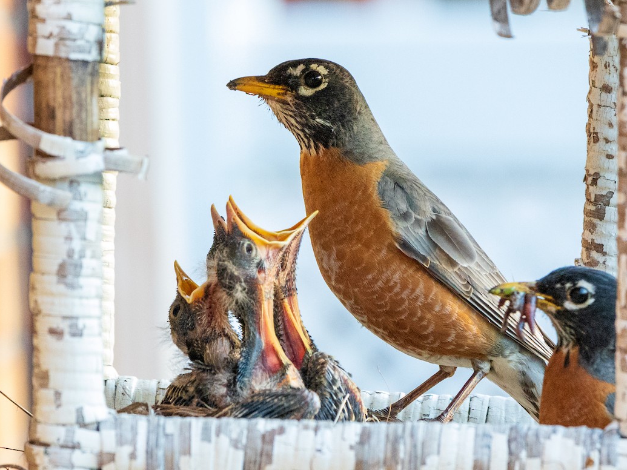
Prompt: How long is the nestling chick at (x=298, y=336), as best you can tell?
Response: 109 millimeters.

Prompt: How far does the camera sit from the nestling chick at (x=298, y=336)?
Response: 555 millimeters.

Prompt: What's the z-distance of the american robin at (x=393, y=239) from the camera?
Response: 617 millimeters.

